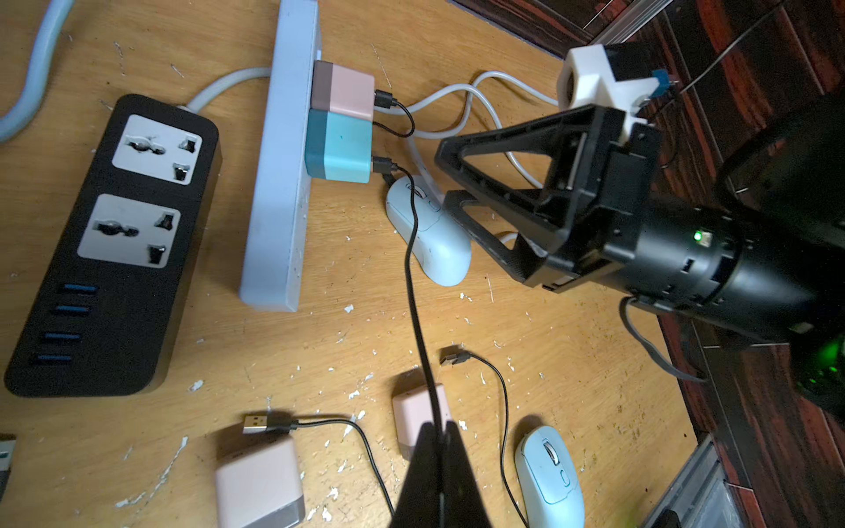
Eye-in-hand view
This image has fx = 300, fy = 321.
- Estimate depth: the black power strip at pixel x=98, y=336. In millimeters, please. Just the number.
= 142
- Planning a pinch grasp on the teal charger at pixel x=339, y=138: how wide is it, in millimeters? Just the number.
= 44
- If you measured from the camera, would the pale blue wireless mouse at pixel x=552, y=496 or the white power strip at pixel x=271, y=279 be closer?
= white power strip
